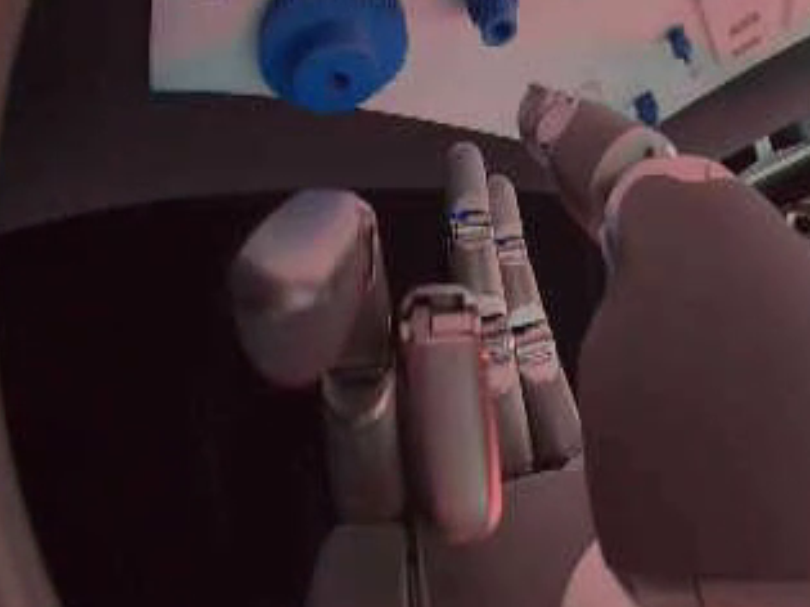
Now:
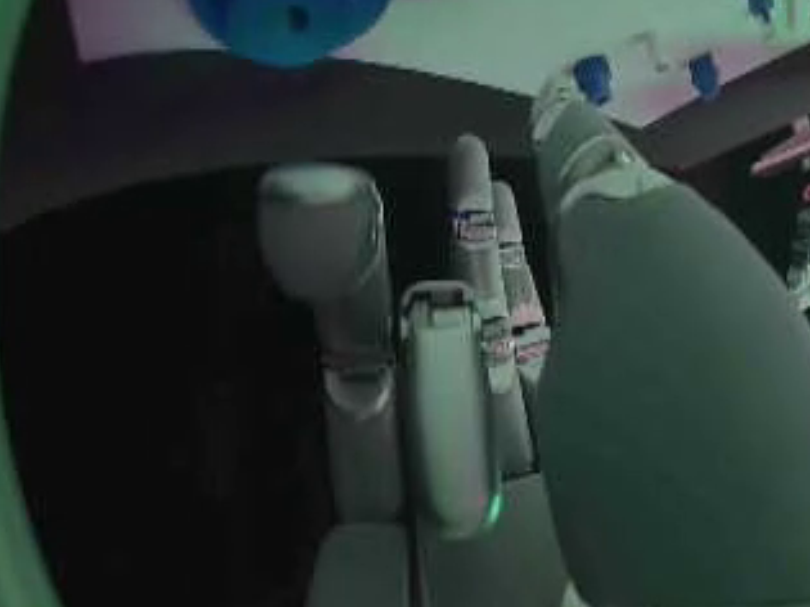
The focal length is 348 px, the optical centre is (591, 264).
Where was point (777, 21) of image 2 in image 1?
[704, 61]
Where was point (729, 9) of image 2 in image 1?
[658, 56]
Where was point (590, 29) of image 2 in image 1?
[546, 82]
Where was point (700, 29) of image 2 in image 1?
[637, 74]
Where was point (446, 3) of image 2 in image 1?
[436, 68]
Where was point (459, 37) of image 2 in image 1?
[445, 92]
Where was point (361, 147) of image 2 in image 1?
[361, 182]
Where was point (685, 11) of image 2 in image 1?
[622, 61]
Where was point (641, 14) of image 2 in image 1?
[586, 67]
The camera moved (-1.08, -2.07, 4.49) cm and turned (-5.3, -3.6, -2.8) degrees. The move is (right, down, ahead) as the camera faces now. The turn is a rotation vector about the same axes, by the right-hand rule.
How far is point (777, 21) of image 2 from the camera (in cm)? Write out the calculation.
Match in image 1: (704, 61)
Lens distortion: too large to triangulate
Depth by eye ~ 20.1 cm
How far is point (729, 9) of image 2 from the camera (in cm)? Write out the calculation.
Match in image 1: (658, 56)
Lens distortion: too large to triangulate
Depth by eye ~ 17.8 cm
